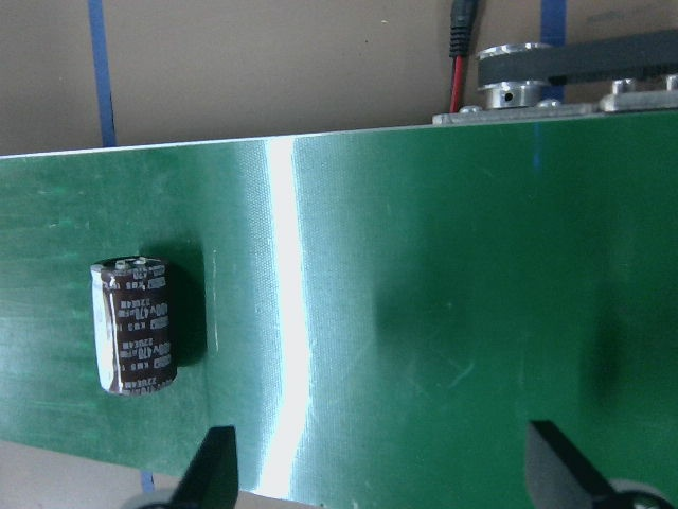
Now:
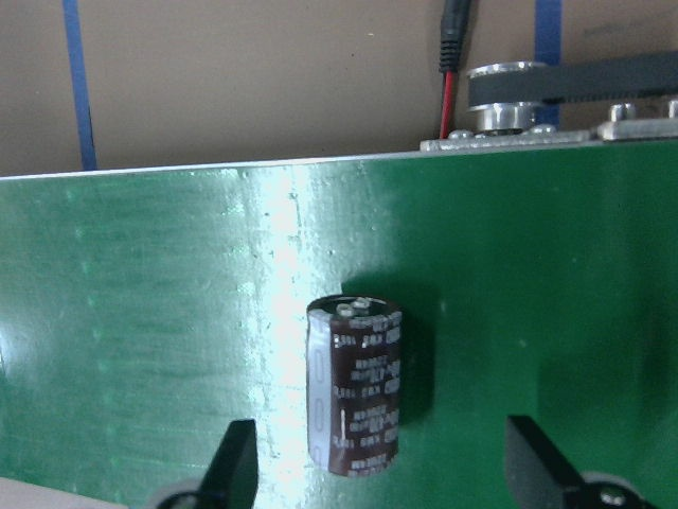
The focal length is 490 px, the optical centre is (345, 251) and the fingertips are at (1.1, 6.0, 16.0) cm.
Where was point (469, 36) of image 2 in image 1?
[478, 23]
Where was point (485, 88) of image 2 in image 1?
[494, 67]
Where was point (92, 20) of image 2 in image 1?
[115, 10]
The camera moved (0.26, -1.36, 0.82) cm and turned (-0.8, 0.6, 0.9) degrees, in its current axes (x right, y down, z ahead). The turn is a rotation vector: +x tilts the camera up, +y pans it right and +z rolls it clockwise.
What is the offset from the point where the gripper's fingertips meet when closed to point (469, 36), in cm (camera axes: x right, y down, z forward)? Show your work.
Same point in image 1: (478, 23)
Lens distortion: small
Corrected for the turn = (478, 23) rotated by (0.8, -0.6, -0.9) degrees = (470, 13)
Parallax in y = 13 - 36 = -23 px
Pixels from centre = 13 - 251 = -238 px
Depth = (focal length * move down - pixels from centre * move ahead) / parallax = (490 * (-1.36) - (-238) * 0.82) / (-23) = (-666.4 - (-195.16)) / (-23) = -471.24 / (-23) = 20.5 cm
Right of the camera = (x - centre x) * depth / focal length = (469 - 345) * 20.5 / 490 = 5.2 cm
Down from the camera = (y - centre y) * depth / focal length = (36 - 251) * 20.5 / 490 = -9.0 cm
Offset = (right, down, depth) - fingertips = (5.2, -9.0, 20.5) - (1.1, 6.0, 16.0) = (4.1, -15.0, 4.5) cm
Between the fingers? no
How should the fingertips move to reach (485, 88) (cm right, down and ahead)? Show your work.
Same point in image 1: (494, 67)
Lens distortion: small
Corrected for the turn = (494, 67) rotated by (0.8, -0.6, -0.9) degrees = (486, 57)
Parallax in y = 57 - 88 = -31 px
Pixels from centre = 57 - 251 = -194 px
Depth = (focal length * move down - pixels from centre * move ahead) / parallax = (490 * (-1.36) - (-194) * 0.82) / (-31) = (-666.4 - (-159.08)) / (-31) = -507.32 / (-31) = 16.4 cm
Right of the camera = (x - centre x) * depth / focal length = (485 - 345) * 16.4 / 490 = 4.7 cm
Down from the camera = (y - centre y) * depth / focal length = (88 - 251) * 16.4 / 490 = -5.5 cm
Offset = (right, down, depth) - fingertips = (4.7, -5.5, 16.4) - (1.1, 6.0, 16.0) = (3.6, -11.5, 0.4) cm
Between the fingers? no
